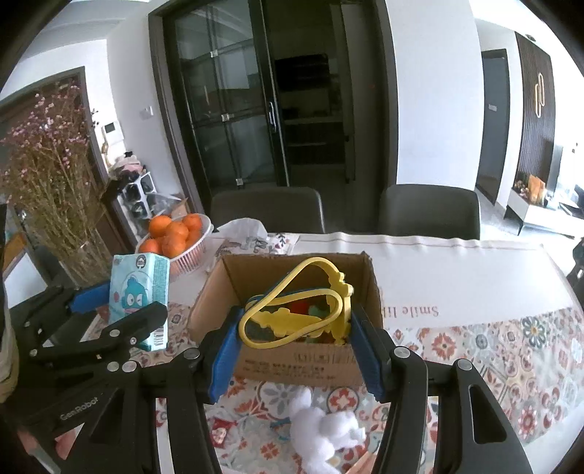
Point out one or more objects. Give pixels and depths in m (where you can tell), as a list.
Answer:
- cardboard box (292, 360): 0.239 m
- yellow strap (292, 310)

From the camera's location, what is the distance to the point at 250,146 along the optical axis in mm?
1434

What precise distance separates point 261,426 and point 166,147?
182.4cm

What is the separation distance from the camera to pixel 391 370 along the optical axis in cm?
6.6

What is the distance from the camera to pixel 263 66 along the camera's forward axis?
3.400 feet

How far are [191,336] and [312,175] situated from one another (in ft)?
9.796

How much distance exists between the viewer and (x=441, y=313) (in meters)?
0.374

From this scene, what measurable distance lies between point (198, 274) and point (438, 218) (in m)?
0.718

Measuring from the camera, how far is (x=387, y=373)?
6.4cm

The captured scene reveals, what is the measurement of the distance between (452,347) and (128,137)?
2331mm

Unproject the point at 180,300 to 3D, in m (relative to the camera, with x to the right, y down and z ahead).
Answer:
(-0.281, 0.121, 0.493)

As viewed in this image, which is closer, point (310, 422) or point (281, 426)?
point (310, 422)

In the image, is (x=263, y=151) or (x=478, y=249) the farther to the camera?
(x=263, y=151)

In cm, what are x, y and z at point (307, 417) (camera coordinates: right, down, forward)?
(1.6, 21.6, 23.5)

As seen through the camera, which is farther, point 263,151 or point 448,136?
point 263,151

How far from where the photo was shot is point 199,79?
44.86 inches

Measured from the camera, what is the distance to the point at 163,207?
155.1 cm

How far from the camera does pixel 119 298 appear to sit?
13.2 centimetres
